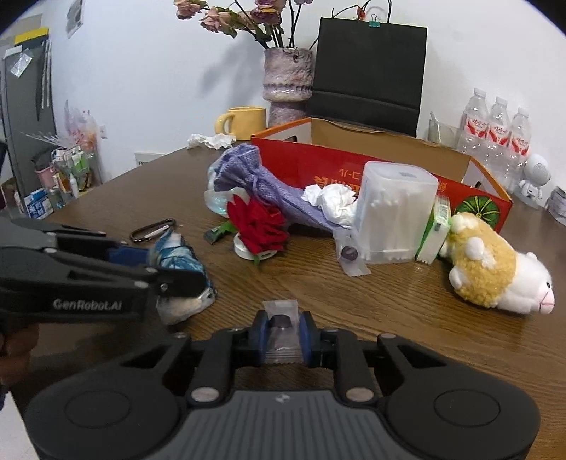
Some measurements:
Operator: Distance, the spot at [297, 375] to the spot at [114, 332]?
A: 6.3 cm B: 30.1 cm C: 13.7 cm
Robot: C: 13.7 cm
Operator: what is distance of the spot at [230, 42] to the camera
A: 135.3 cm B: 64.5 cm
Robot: B: 64.5 cm
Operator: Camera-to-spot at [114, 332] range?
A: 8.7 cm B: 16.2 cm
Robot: B: 16.2 cm
